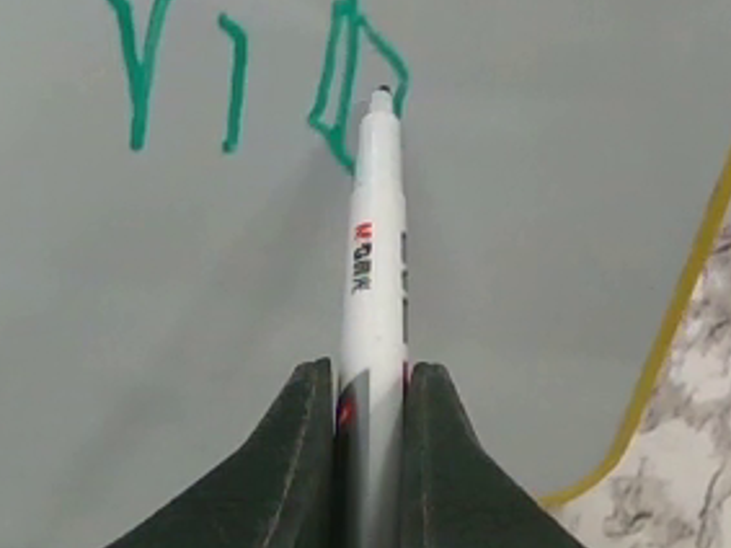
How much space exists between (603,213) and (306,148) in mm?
87

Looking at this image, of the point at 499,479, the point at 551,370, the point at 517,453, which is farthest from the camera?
the point at 517,453

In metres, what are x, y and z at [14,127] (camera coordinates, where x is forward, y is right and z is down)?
(0.190, -0.065, -0.027)

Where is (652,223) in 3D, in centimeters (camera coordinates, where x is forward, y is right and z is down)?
(26.8, 7.7, -1.4)

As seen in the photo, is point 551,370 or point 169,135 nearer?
point 169,135

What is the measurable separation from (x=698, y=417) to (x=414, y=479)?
1.060ft

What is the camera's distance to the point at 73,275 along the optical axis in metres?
0.215

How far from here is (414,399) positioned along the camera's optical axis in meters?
0.128

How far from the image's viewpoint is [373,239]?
0.164 m

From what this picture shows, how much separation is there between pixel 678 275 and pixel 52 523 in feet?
0.596

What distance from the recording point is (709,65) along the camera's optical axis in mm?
238

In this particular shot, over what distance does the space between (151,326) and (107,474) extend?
4.9 centimetres

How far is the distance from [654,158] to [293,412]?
0.526 ft

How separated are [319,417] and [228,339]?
123 mm

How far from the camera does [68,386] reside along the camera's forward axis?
0.234 metres

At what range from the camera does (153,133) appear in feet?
0.656

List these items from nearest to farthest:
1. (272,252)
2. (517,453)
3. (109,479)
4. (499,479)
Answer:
(499,479)
(272,252)
(109,479)
(517,453)

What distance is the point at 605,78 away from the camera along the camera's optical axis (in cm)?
23.0

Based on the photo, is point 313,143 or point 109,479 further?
point 109,479

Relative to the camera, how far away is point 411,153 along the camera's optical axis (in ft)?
0.737

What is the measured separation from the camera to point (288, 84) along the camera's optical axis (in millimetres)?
203

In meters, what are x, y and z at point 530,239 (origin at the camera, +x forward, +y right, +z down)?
(0.255, 0.042, -0.009)

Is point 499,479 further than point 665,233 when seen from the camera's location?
No
